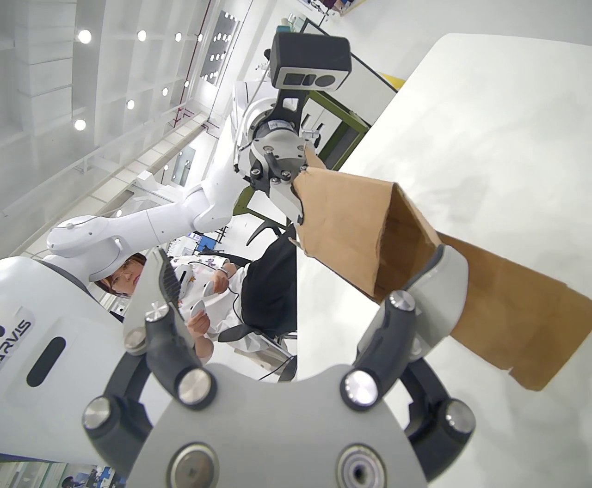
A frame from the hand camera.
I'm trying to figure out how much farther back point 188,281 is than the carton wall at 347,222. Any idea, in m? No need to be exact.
approximately 0.8 m
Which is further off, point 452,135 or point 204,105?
point 204,105
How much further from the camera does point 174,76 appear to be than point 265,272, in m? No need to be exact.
approximately 4.5 m
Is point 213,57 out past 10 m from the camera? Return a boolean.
false
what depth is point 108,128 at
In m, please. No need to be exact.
approximately 4.2 m
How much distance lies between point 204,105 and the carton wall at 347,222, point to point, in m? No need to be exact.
approximately 7.0 m
